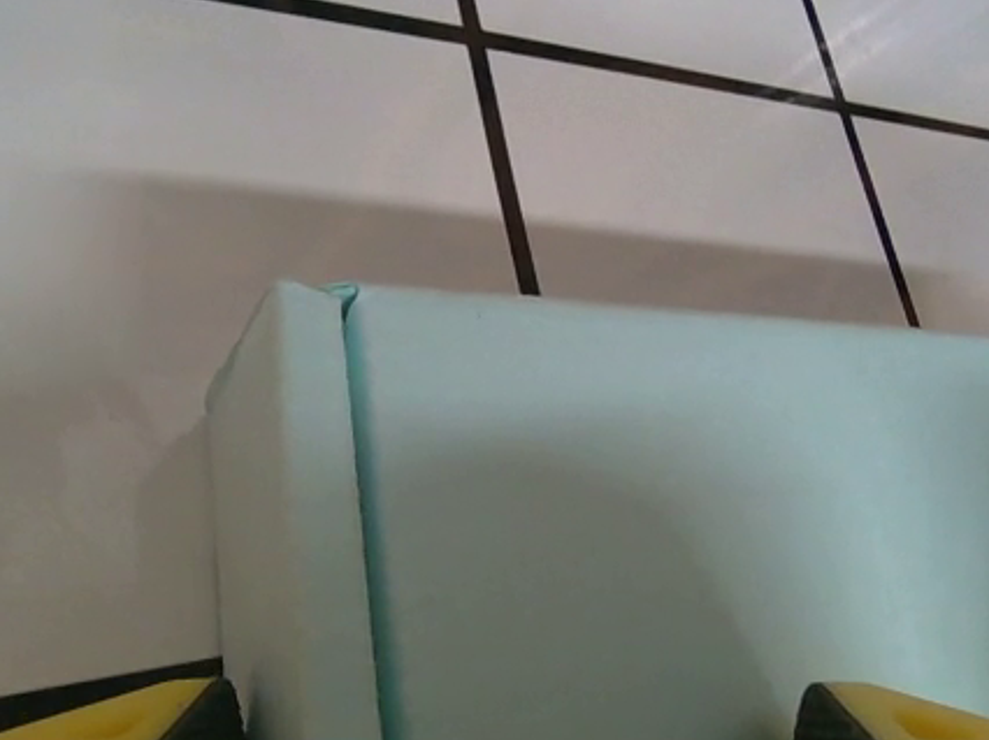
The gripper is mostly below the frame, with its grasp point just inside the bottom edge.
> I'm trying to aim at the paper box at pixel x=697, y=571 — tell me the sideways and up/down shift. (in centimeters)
Right: 1.9 cm and up: 1.3 cm
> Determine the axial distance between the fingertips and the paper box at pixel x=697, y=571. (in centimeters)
~0.9 cm
